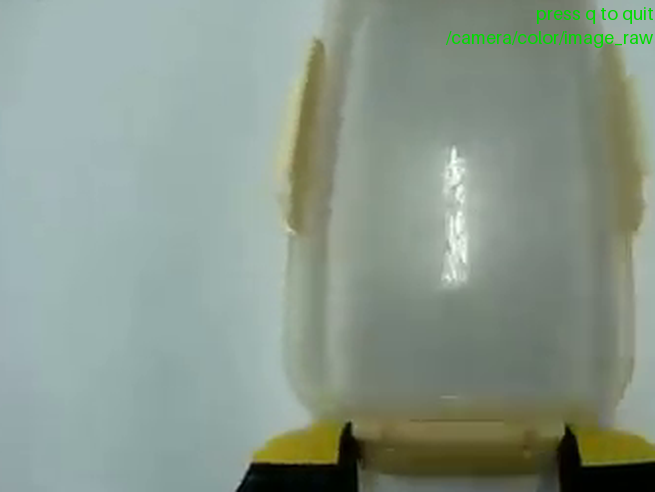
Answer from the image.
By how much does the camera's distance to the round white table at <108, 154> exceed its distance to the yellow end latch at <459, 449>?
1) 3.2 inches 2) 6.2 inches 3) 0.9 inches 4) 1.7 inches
1

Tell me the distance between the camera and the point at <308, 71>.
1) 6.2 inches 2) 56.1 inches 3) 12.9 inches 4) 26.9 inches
1

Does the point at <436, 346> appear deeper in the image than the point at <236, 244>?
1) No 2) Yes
1

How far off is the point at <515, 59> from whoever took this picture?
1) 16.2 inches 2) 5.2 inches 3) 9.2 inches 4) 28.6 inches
2

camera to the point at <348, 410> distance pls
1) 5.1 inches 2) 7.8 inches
1

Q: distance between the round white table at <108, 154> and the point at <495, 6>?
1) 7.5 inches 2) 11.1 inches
1

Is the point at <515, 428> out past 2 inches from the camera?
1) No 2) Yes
2

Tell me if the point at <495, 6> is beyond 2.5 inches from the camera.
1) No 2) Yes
2

